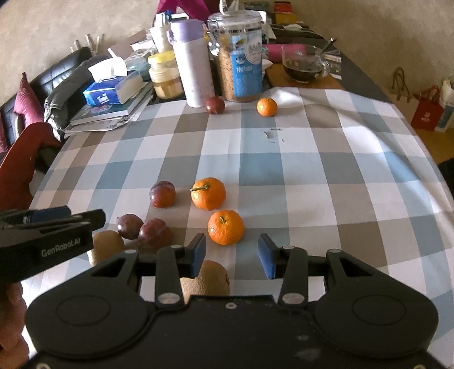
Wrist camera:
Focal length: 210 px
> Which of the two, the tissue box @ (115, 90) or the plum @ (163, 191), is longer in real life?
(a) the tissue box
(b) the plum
(a)
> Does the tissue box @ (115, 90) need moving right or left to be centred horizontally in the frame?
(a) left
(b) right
(b)
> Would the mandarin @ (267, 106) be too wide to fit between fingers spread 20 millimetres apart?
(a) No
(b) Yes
(b)
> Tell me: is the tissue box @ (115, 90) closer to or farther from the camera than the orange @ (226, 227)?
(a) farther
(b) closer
(a)
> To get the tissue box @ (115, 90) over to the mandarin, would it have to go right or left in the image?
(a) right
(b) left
(a)
